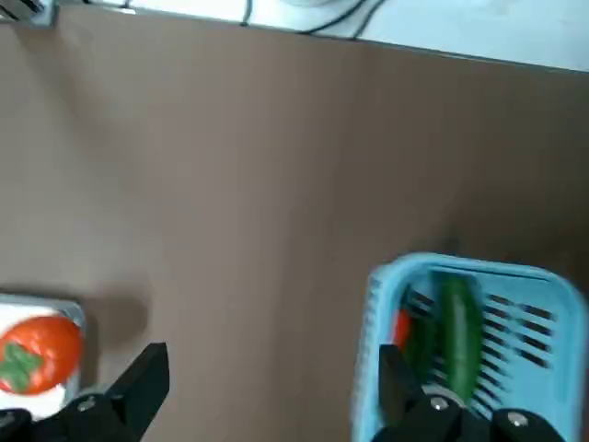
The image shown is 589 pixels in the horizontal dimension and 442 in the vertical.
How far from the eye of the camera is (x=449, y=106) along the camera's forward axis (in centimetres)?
49.1

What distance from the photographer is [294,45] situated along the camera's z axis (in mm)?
487

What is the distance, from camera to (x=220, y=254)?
1.581 feet

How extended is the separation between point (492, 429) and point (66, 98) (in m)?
0.575

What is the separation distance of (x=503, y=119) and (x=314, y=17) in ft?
0.981

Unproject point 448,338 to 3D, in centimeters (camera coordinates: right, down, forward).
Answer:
(19.8, 15.0, 45.8)

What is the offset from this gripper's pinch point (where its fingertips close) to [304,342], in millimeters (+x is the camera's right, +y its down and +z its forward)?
(20, 108, 327)

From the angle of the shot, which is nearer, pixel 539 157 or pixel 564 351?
pixel 564 351

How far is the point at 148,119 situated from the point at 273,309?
309 millimetres

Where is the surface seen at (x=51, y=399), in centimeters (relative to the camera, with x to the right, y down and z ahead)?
(-30.7, 22.2, 44.4)

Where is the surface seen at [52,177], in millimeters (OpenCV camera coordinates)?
(-328, -61, 478)

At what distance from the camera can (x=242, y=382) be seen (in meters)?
0.481

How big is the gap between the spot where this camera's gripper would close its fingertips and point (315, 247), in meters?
0.331

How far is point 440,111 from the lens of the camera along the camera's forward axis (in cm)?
49.0

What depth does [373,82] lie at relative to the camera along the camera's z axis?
1.603ft

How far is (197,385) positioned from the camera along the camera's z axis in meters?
0.480

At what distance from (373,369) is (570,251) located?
1.186ft

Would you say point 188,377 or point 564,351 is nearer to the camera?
point 564,351

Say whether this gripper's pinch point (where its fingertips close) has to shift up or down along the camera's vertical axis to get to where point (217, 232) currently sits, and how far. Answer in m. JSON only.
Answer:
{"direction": "up", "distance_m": 0.041}

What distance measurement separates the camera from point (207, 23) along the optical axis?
48.5 cm

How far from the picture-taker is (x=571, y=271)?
49.2 cm

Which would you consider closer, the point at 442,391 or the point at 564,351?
the point at 564,351

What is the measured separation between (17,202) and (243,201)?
0.997 ft

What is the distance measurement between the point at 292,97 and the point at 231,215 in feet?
0.597

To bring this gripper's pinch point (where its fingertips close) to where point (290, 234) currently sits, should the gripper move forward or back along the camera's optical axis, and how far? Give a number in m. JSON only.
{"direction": "forward", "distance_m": 0.328}
